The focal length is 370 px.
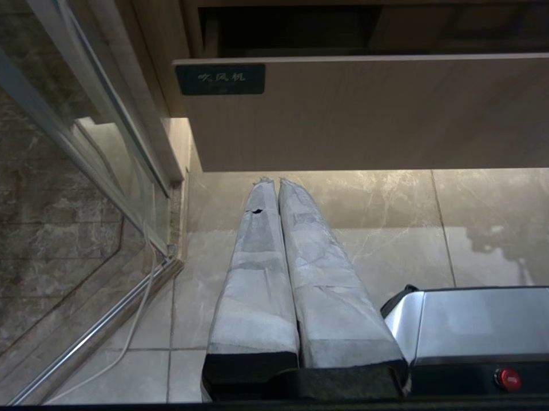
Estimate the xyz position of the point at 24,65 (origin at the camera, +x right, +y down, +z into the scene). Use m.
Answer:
(-0.179, -0.100, 0.245)

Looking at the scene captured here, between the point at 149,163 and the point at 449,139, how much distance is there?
45.7 centimetres

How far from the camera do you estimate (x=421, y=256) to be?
29.89 inches

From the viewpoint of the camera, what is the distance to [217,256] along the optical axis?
2.403 feet

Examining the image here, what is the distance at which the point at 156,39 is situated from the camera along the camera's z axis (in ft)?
1.527

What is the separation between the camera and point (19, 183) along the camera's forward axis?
2.426ft

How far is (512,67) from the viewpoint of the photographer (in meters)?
0.391

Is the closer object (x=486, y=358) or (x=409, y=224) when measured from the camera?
(x=486, y=358)

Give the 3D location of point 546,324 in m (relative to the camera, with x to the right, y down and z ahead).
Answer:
(0.352, 0.155, 0.500)

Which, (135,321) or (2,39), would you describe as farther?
(135,321)

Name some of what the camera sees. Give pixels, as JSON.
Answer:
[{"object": "small dark label", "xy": [221, 78]}]

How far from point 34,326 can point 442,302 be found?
686 mm

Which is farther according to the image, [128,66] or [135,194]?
[135,194]

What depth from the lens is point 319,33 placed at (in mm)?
481

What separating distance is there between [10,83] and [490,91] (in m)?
0.463

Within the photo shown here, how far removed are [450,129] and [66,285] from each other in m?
0.699

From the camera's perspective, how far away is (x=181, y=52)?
48.7cm

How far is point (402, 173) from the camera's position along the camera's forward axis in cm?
82.8
